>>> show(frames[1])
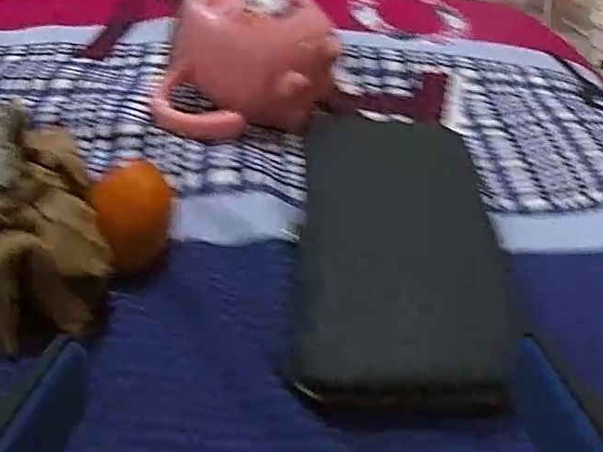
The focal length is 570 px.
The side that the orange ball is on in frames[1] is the left.
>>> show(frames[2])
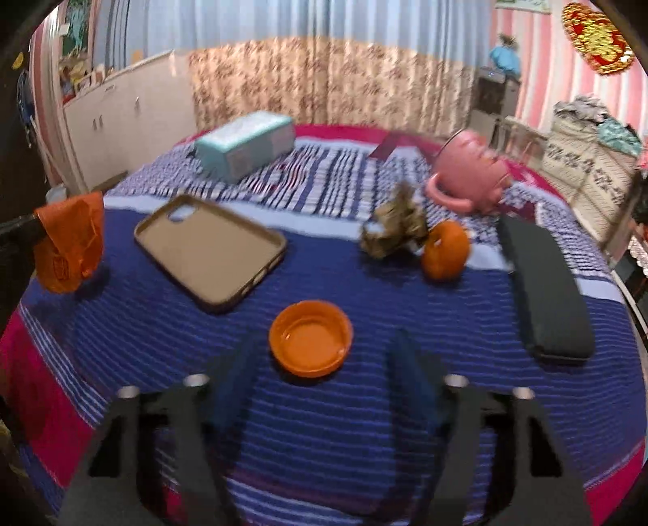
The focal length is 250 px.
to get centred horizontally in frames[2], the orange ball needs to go left.
